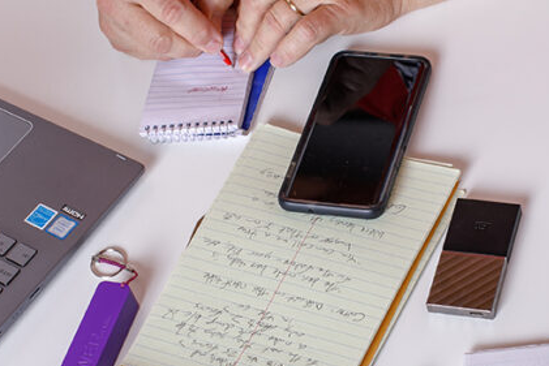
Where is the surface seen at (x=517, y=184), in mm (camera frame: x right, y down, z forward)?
(219, 1, 994)

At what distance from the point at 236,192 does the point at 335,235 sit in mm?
112

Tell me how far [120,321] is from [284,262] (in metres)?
0.15

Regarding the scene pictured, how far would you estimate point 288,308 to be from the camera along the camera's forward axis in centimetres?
95

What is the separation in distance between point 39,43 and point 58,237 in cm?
27

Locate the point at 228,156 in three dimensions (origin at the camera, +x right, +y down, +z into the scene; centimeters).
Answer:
(-4, -3, 109)

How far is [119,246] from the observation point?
1050 mm

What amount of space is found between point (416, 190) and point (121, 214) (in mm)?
283

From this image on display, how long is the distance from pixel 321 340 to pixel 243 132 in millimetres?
254

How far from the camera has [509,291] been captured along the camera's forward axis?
934 millimetres

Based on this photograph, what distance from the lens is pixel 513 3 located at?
112cm

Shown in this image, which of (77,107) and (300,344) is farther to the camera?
(77,107)

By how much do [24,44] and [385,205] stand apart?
472 mm

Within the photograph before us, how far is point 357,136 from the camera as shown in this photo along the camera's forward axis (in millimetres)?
1042

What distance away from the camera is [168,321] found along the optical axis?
973 mm

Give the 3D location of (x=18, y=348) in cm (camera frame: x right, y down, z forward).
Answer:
(-22, 14, 101)

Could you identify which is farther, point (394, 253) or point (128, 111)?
point (128, 111)

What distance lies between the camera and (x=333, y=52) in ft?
3.72

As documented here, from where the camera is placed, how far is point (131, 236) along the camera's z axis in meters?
1.06

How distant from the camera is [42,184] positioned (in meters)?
1.09
